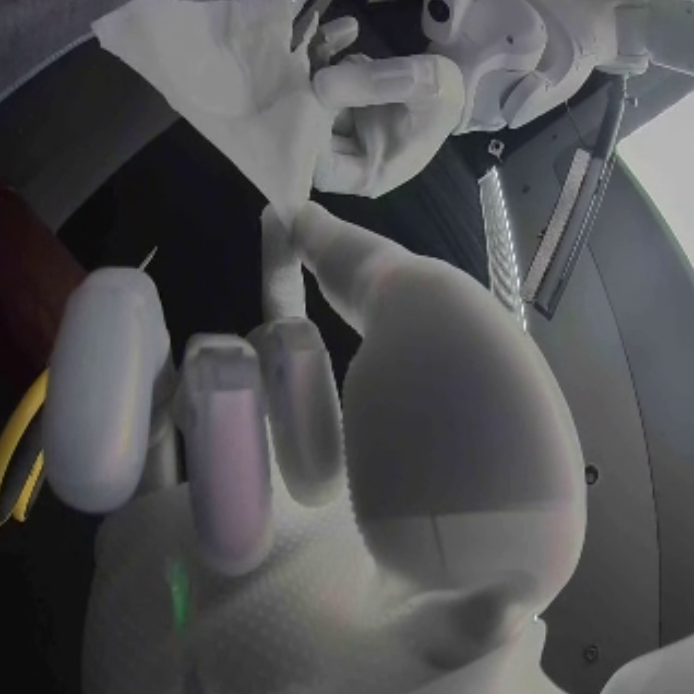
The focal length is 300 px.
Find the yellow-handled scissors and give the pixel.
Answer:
(14, 450)

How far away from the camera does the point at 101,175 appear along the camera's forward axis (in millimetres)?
229

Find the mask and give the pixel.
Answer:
(223, 79)

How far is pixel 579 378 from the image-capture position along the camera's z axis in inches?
52.25

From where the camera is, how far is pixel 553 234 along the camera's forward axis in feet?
2.095

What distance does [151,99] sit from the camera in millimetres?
227

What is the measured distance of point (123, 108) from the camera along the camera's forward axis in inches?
7.62

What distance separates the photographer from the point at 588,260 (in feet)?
4.715

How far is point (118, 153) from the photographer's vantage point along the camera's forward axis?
0.237m

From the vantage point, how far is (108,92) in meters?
0.159

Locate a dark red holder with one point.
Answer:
(7, 276)
